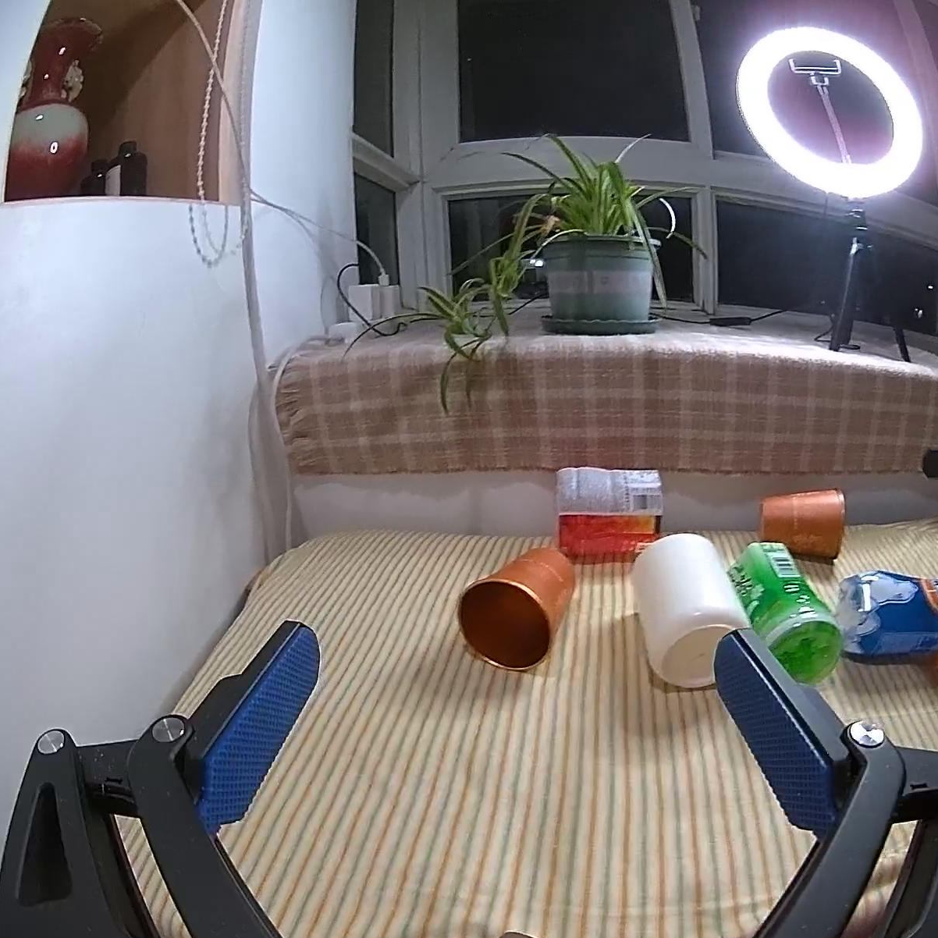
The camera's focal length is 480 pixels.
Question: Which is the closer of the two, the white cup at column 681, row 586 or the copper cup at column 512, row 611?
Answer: The white cup

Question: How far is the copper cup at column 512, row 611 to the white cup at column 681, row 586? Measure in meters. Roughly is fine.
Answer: 0.13 m

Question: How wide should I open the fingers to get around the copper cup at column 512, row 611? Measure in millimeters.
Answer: 90 mm

